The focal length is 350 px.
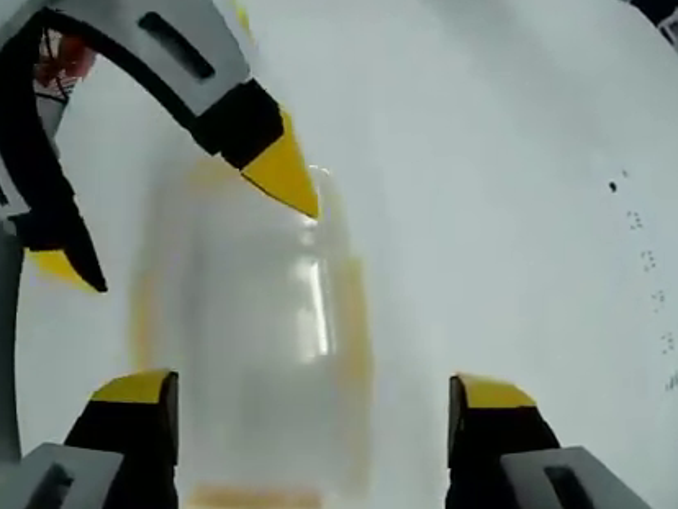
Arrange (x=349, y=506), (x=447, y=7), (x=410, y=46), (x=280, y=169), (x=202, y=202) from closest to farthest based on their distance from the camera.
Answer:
(x=280, y=169) < (x=349, y=506) < (x=202, y=202) < (x=410, y=46) < (x=447, y=7)

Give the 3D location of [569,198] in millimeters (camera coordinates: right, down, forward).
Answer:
(208, -45, 260)

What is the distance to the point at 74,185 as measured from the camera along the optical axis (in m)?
0.261

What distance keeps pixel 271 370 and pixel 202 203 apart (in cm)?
13.7

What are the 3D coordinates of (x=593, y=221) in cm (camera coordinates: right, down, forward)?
(23.3, -2.4, 25.3)

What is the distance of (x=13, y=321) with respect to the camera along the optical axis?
0.734ft

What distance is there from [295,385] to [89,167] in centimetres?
27.9

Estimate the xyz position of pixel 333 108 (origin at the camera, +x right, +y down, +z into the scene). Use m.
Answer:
(-0.003, -0.127, 0.285)

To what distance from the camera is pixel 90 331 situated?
21.7 centimetres

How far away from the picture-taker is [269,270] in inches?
9.31

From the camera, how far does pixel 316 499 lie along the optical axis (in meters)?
0.185

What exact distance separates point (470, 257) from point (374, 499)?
0.593ft

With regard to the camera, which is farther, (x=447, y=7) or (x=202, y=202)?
(x=447, y=7)

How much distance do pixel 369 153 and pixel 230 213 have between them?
11.9cm

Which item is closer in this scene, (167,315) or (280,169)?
(280,169)

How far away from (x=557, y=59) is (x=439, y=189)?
11.54 inches

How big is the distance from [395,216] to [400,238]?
0.056 ft

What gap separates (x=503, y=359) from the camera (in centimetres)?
21.7

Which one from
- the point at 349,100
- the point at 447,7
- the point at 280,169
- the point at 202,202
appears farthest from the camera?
the point at 447,7

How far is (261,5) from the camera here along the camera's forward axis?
0.351m

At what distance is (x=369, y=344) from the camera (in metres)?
0.221

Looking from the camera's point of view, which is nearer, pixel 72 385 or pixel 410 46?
pixel 72 385

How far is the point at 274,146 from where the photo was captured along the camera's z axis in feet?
0.341
